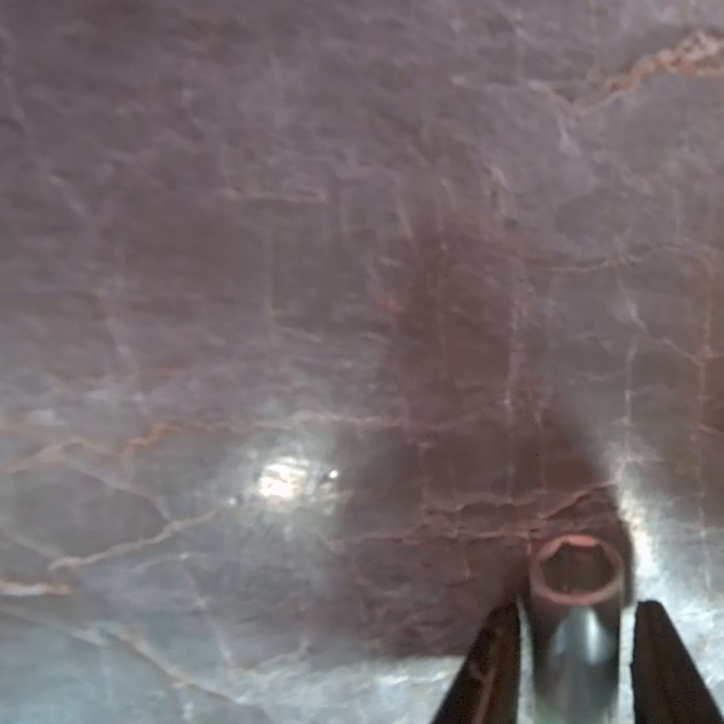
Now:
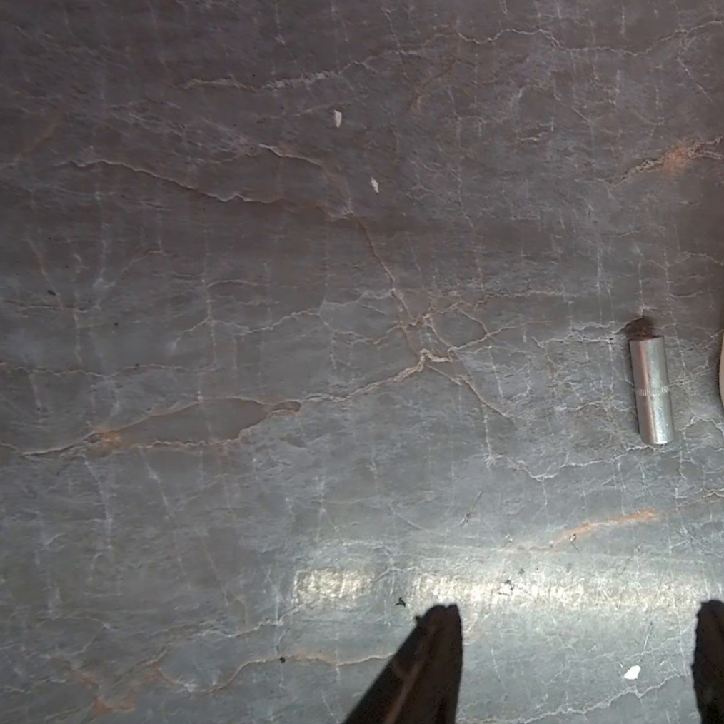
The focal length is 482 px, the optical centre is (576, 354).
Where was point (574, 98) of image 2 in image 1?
out of view
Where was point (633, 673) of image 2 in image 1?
out of view
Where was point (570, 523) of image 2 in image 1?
out of view
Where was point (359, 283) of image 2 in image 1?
out of view
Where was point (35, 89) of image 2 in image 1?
out of view
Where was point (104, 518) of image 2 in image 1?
out of view
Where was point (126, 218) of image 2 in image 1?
out of view
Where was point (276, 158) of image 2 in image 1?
out of view
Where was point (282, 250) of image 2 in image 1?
out of view
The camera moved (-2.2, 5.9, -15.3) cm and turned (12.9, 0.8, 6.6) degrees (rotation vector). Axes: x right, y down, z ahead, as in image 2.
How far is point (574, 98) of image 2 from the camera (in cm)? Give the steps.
Match in image 1: out of view, so can't triangulate
Estimated depth: about 22.8 cm
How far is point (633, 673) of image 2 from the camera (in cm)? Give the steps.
Match in image 1: out of view, so can't triangulate
Estimated depth: about 24.4 cm
